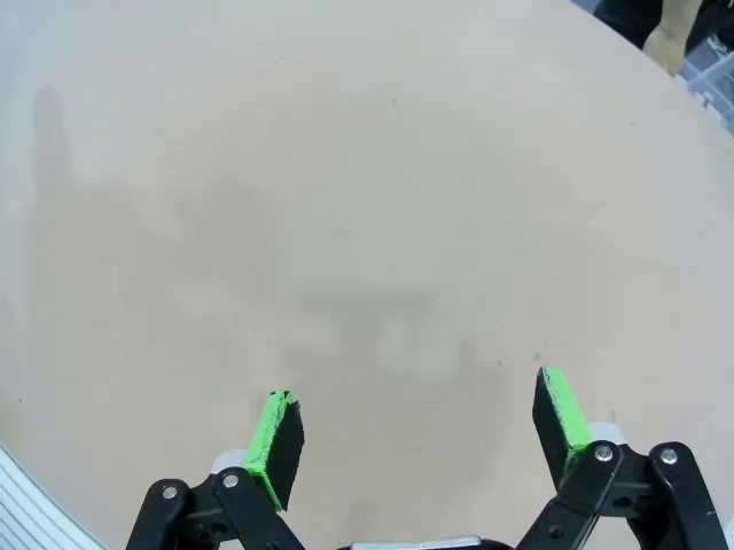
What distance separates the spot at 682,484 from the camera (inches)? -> The camera is 2.7 in from the spot at 682,484.
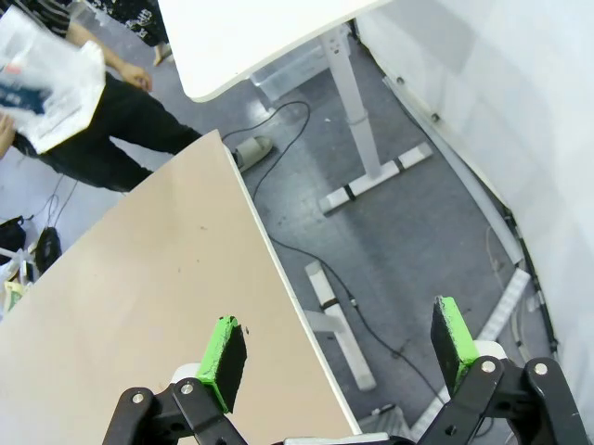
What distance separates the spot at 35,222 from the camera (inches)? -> The camera is 77.2 in from the spot at 35,222.
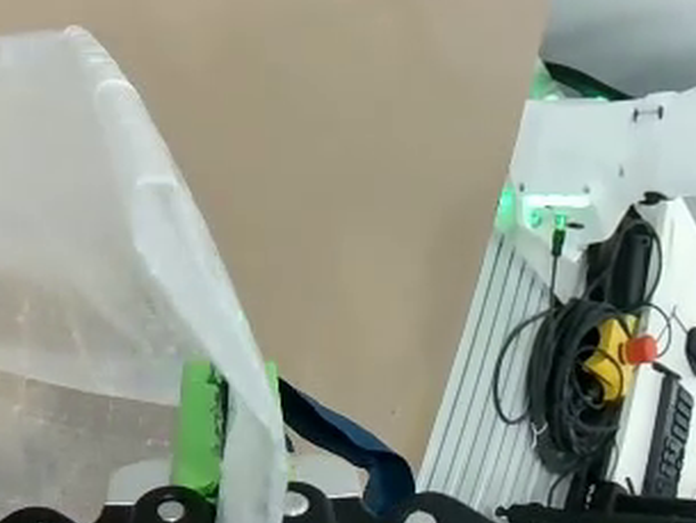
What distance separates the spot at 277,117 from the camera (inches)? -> The camera is 18.1 in from the spot at 277,117.
